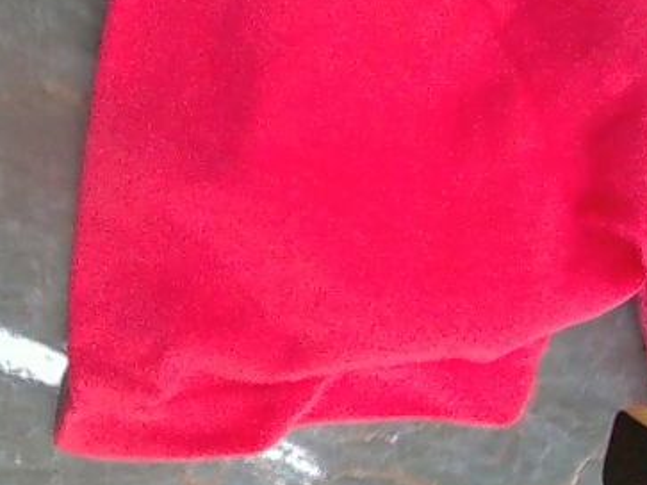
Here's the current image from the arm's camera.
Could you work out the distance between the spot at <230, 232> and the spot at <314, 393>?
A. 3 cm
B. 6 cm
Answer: B.
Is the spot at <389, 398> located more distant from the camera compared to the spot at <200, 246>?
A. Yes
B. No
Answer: A.
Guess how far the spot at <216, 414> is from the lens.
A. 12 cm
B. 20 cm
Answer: B.
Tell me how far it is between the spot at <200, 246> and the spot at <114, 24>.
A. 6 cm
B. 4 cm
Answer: A.
